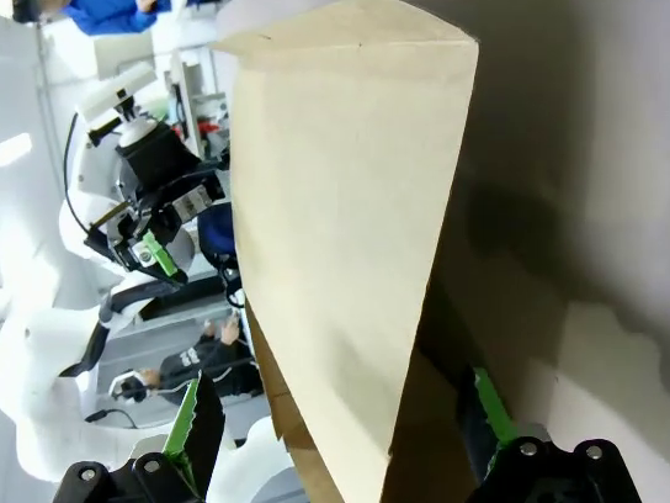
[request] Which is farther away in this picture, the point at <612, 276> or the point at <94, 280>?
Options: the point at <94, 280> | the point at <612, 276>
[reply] the point at <94, 280>
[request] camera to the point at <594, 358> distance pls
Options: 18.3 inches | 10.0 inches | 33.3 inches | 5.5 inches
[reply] 5.5 inches
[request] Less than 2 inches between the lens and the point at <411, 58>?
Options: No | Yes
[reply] No
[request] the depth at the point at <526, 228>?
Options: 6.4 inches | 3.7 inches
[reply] 6.4 inches
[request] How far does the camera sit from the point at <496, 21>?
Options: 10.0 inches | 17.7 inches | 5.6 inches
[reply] 5.6 inches
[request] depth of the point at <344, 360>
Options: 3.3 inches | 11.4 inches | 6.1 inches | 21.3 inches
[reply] 6.1 inches
